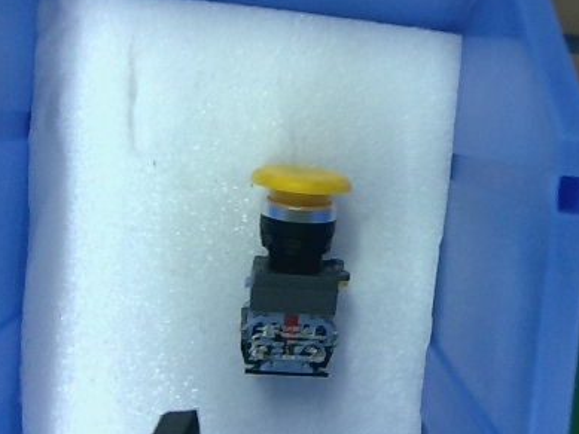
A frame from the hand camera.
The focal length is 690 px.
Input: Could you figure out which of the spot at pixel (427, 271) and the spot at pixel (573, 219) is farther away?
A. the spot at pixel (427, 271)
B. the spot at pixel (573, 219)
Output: A
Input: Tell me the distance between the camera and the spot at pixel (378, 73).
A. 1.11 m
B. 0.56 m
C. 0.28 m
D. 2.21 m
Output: C
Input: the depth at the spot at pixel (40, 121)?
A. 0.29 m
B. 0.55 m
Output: A
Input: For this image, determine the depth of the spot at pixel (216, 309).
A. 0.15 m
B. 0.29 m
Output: B
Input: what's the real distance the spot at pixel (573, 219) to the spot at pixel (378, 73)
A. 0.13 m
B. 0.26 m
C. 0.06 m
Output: A
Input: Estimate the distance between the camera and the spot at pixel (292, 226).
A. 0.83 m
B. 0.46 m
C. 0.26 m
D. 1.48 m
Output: C
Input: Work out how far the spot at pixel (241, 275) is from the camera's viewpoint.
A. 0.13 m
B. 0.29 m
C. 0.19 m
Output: B
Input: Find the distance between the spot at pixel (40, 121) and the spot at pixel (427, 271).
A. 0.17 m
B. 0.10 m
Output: A
